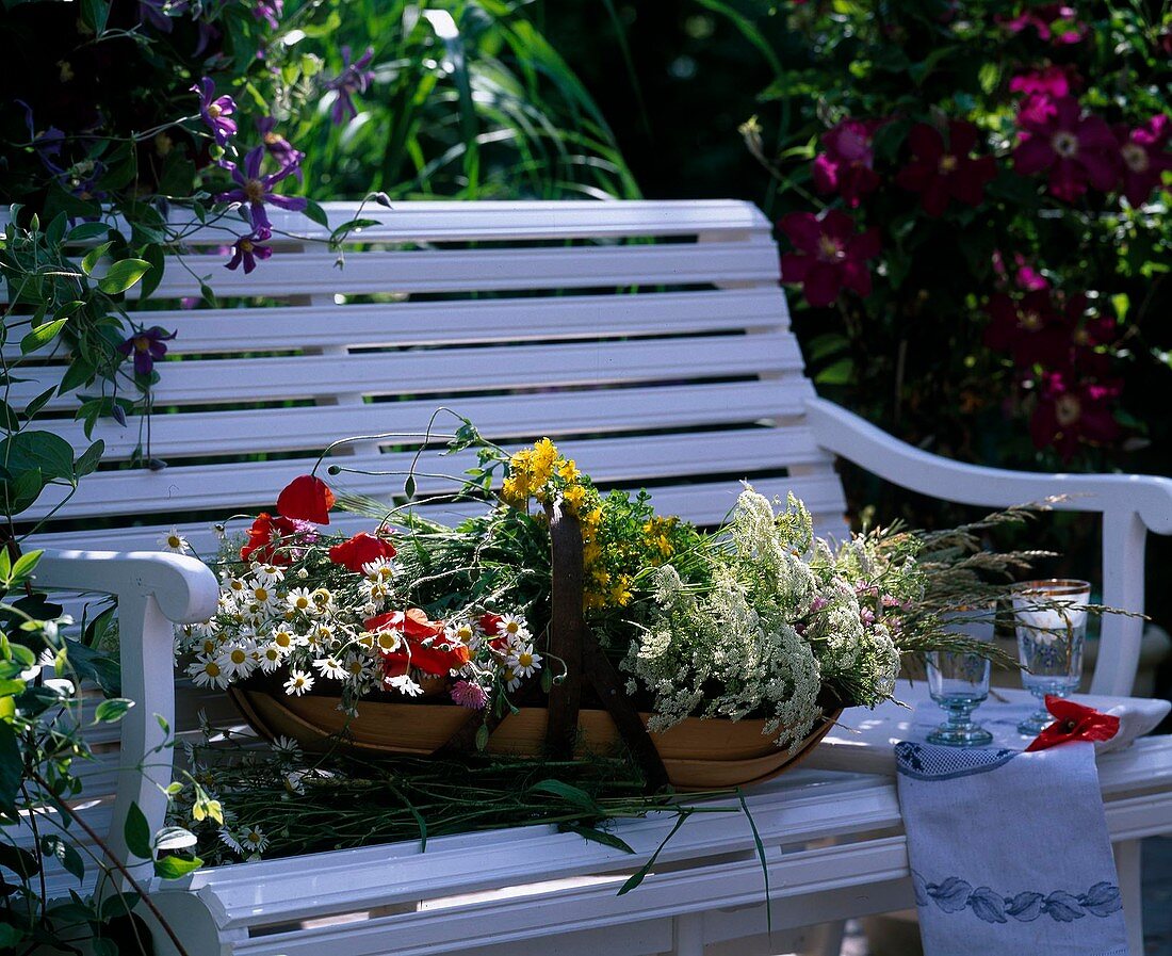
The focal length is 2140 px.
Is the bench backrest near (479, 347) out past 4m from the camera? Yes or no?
no
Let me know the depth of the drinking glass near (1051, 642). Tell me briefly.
Its depth is about 2.01m.
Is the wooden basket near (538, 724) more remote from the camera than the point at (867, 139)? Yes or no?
no
